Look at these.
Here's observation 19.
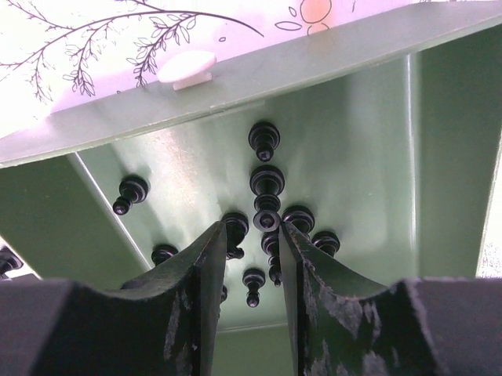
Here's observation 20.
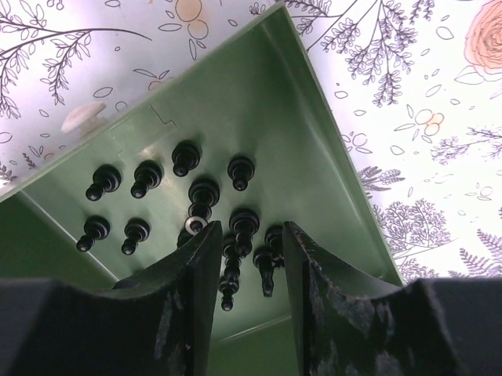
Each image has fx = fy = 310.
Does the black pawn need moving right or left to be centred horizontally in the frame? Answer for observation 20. right
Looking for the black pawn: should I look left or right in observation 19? left
